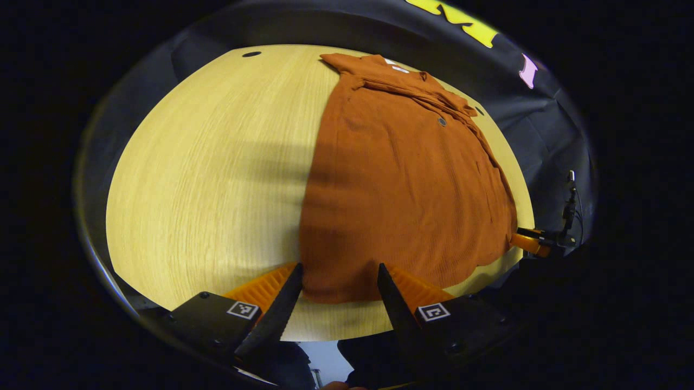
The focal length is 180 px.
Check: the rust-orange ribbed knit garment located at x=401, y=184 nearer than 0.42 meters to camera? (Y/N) Y.
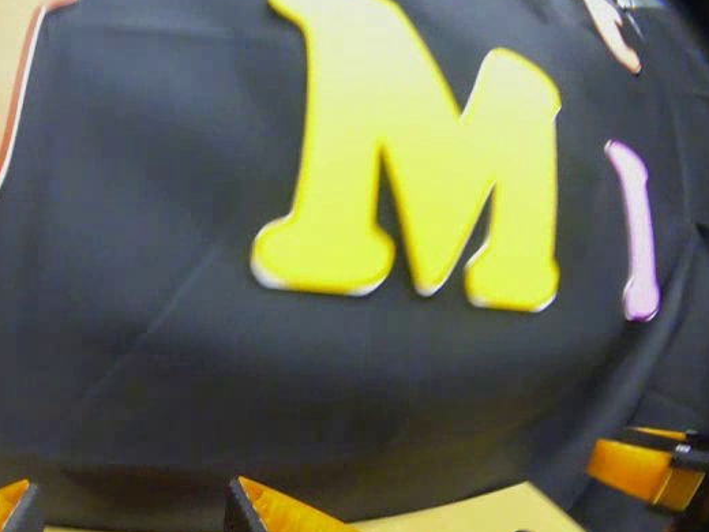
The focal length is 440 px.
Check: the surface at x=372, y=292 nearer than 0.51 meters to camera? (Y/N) Y.
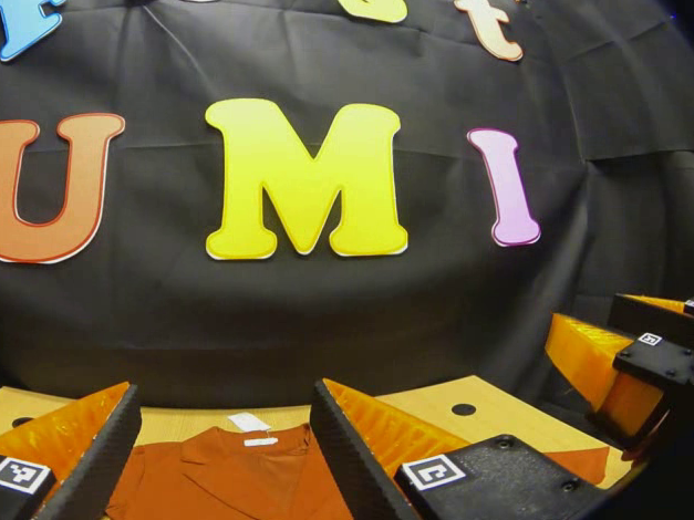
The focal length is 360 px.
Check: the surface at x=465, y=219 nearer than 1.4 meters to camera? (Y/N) Y.
